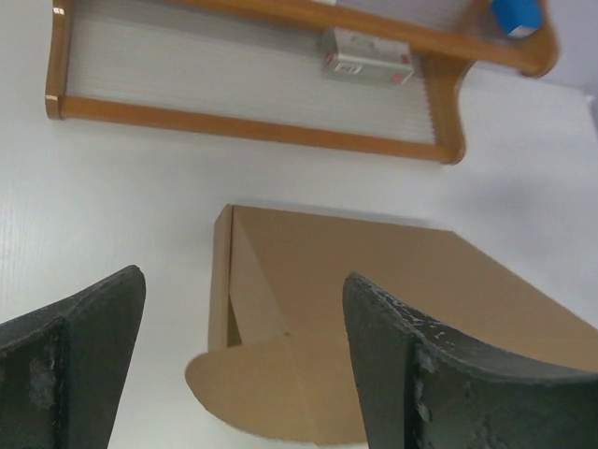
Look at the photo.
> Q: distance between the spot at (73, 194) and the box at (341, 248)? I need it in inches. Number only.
10.2
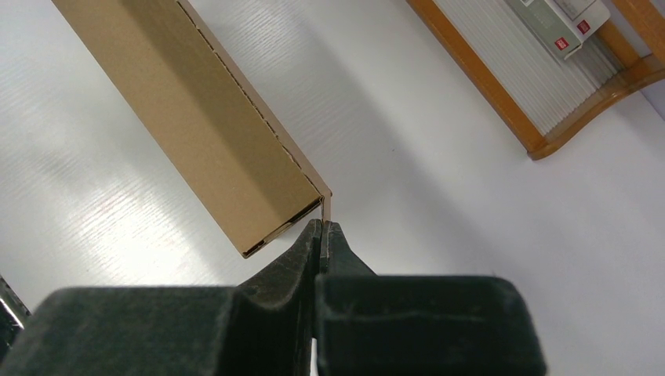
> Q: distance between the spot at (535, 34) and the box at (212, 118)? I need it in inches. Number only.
16.0
